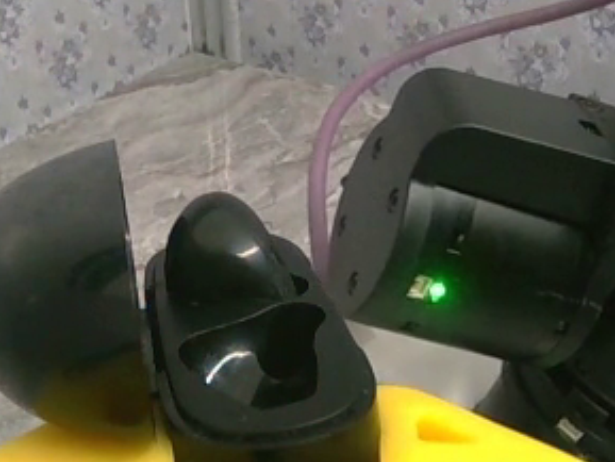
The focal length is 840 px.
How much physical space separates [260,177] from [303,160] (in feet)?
0.141

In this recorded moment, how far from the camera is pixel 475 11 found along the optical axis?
0.759m

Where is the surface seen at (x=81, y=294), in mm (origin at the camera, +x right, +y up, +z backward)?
(-19, -5, -69)

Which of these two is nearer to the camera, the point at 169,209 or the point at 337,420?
the point at 337,420

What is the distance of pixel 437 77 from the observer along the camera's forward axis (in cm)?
22.0

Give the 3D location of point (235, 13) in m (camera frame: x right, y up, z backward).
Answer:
(-0.081, 0.243, -0.912)

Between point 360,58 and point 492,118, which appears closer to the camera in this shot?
point 492,118

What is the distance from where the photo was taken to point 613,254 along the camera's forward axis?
218 millimetres

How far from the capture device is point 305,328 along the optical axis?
0.291ft

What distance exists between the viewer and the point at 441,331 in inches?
8.71

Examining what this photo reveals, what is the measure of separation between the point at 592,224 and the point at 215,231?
150 mm

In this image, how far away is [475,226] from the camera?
211 mm

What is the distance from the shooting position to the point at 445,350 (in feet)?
1.016

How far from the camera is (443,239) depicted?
0.209m

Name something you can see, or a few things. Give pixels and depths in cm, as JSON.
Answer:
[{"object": "open case", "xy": [264, 433], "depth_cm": 7.3}]

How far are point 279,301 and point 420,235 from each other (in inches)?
4.86

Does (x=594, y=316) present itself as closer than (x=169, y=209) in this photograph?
Yes
